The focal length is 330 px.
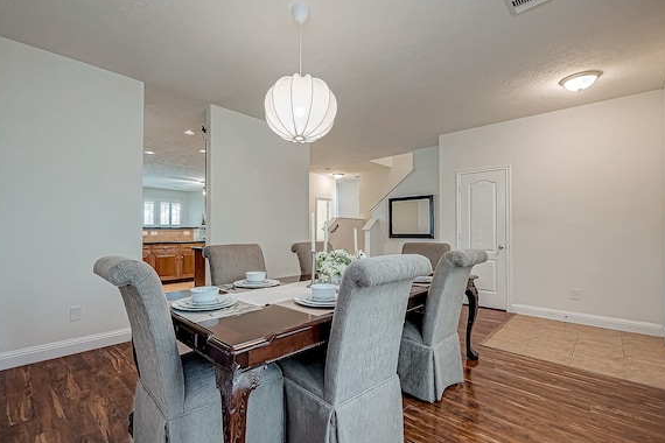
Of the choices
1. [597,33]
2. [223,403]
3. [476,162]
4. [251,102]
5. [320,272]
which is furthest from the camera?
[476,162]

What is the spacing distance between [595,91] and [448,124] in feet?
5.21

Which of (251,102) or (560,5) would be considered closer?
(560,5)

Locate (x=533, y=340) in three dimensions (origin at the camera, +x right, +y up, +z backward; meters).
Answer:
(2.00, -1.20, -3.35)

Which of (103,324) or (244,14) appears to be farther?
(103,324)

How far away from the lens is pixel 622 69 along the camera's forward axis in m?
3.15

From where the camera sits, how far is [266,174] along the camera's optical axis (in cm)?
445

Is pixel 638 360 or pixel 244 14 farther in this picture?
pixel 638 360

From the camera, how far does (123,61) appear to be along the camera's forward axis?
2.86m

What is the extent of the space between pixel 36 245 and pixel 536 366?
4.19 m

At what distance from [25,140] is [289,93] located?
225 cm

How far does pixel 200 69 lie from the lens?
9.97 feet

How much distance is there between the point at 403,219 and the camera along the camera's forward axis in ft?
20.5

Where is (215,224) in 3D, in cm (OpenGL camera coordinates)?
(-137, -4, -382)

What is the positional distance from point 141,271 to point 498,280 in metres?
4.61

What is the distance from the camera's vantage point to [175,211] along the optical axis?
12.3 metres

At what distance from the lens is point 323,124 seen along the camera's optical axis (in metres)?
2.33

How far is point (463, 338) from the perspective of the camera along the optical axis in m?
3.40

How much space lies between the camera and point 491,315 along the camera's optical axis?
4333 millimetres

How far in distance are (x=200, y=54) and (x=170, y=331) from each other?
2.44 metres

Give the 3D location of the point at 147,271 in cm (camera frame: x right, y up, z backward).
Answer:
(-68, -18, -118)

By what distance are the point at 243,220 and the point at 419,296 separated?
2672 mm

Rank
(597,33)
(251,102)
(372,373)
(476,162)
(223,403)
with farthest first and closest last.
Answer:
(476,162)
(251,102)
(597,33)
(372,373)
(223,403)
